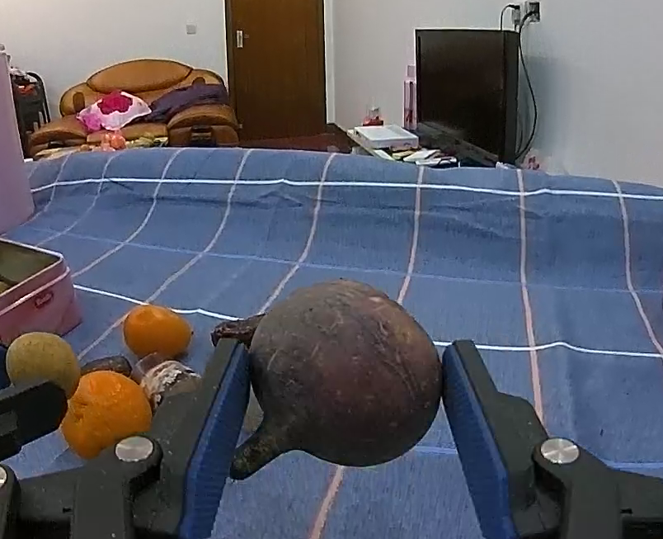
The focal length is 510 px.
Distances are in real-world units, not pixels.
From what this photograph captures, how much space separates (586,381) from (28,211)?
1.950 feet

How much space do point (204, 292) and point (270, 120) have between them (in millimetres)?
4290

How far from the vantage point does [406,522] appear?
0.185 metres

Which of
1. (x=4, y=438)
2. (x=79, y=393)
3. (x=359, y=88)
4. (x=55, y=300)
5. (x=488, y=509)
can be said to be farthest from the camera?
(x=359, y=88)

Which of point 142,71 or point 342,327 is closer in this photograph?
point 342,327

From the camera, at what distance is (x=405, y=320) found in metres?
0.115

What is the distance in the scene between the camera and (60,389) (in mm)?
137

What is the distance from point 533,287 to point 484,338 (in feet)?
0.272

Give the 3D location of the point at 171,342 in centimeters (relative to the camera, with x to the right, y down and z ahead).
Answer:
(-9.4, 4.4, 28.7)

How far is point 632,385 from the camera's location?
0.246 meters

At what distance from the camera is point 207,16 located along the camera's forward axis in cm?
387.4

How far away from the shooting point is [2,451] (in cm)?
10.9

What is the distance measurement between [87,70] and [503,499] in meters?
4.616

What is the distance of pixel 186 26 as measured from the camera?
12.667 feet

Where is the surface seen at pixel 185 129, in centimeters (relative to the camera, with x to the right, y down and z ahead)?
(-99.0, -92.7, 321.7)

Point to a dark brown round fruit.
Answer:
[347,382]

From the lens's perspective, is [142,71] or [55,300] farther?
[142,71]

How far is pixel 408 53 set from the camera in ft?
8.516
